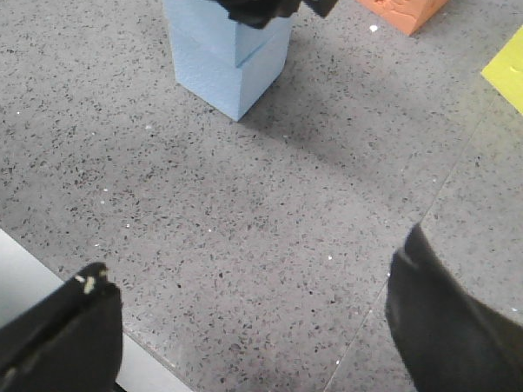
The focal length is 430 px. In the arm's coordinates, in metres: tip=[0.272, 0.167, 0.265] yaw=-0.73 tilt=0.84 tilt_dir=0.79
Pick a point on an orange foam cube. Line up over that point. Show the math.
Orange foam cube: at (406, 0)
Where the gripper would land: (240, 348)
Offset right in the picture ~ 0.130 m
Offset up in the picture ~ 0.244 m
Picture right, in the arm's axes = (cos(yaw), sin(yaw)) = (cos(-0.73), sin(-0.73)) = (0.745, -0.667)
Picture up, in the arm's axes = (-sin(yaw), cos(yaw)) = (0.667, 0.745)
Move = offset right * picture right + offset up * picture up = 0.130 * (0.745, -0.667) + 0.244 * (0.667, 0.745) = (0.260, 0.095) m
New position = tip + move = (0.272, 0.167) + (0.260, 0.095) = (0.532, 0.262) m
Length of the move = sqrt(0.260**2 + 0.095**2) = 0.277 m
Lined up before the move (within 0.02 m)? 0.277 >= 0.02, so no
